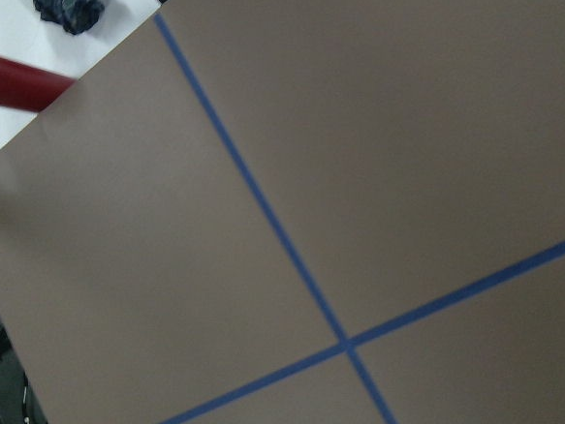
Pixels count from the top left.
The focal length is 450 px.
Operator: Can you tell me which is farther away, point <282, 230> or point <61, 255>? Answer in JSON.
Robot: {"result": "point <61, 255>"}
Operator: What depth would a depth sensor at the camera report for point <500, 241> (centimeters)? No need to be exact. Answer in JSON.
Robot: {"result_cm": 37}
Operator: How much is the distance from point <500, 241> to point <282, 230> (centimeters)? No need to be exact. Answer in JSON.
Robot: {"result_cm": 19}
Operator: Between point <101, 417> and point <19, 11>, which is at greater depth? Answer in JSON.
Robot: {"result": "point <19, 11>"}
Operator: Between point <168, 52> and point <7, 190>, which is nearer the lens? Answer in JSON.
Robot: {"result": "point <168, 52>"}
